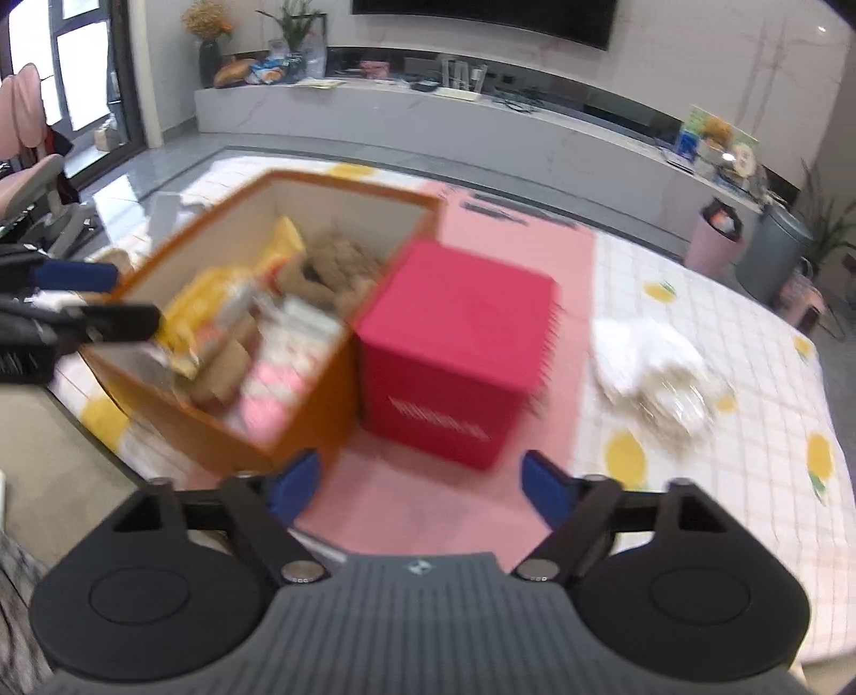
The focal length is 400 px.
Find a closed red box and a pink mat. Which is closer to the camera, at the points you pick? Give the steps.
Closed red box: at (455, 352), depth ~ 23.8 cm
Pink mat: at (417, 513), depth ~ 28.9 cm
Comparison: 23.8 < 28.9
Closer to the camera: closed red box
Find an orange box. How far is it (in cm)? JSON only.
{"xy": [299, 433], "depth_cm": 22.2}
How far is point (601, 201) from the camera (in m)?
1.518
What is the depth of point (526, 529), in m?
0.284
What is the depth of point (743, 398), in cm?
38.3
